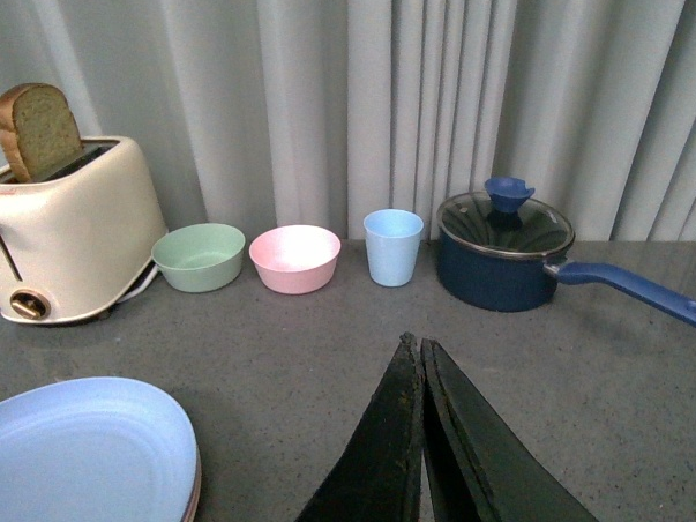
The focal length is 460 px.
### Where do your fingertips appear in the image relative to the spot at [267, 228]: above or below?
Below

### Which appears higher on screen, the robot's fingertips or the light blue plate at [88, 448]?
The robot's fingertips

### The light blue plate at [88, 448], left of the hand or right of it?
Left

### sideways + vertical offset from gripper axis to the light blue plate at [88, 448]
236 mm left, then 253 mm down

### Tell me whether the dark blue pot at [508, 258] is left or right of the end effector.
Right

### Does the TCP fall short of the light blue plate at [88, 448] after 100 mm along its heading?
Yes

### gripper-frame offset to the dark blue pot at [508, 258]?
145 mm right, then 194 mm down, then 364 mm forward

